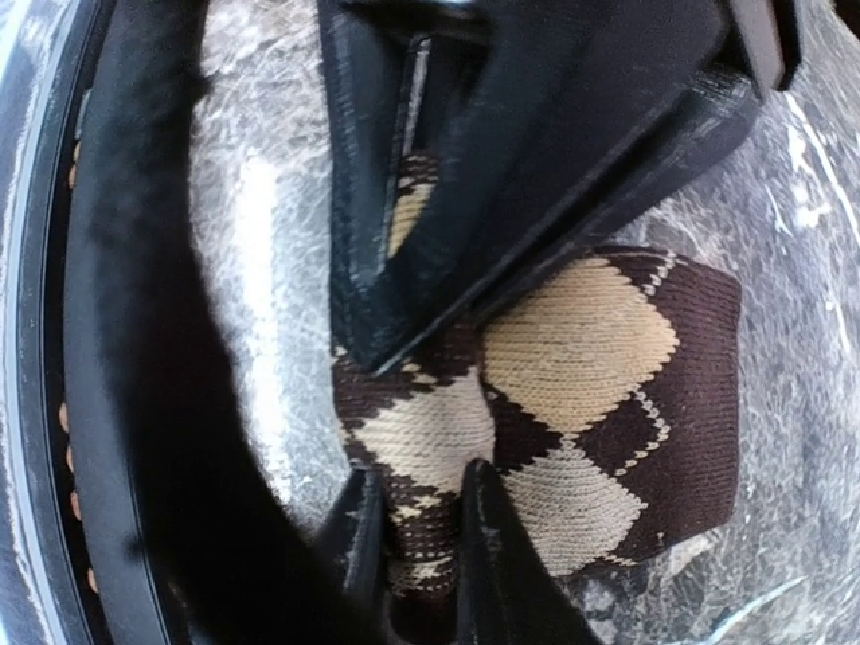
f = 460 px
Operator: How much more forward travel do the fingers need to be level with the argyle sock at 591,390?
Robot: Still 0.013 m.
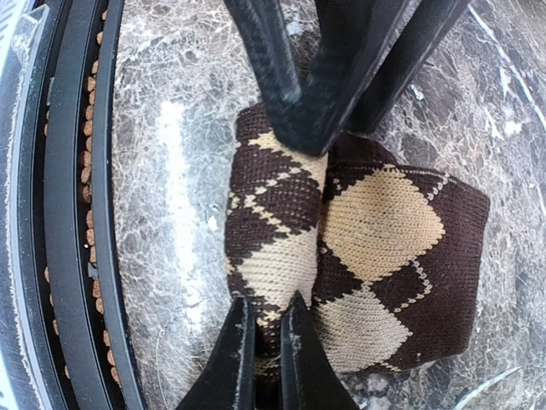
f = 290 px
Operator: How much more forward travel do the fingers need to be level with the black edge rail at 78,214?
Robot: Still 0.040 m.
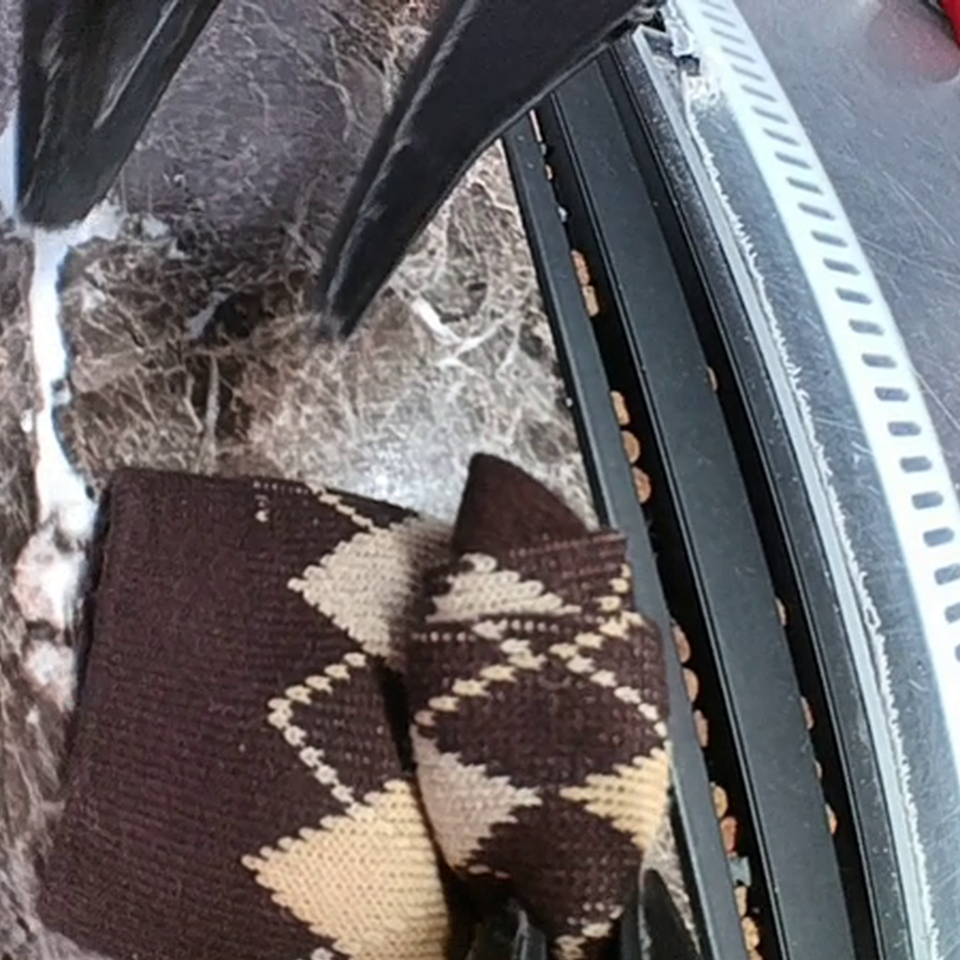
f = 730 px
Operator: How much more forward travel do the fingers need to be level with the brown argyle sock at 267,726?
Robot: Still 0.005 m.
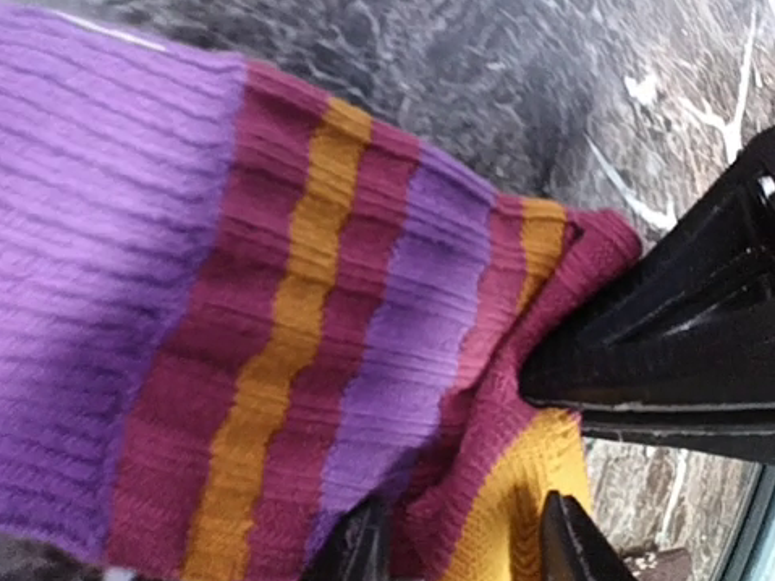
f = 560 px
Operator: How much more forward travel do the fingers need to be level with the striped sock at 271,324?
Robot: Still 0.011 m.
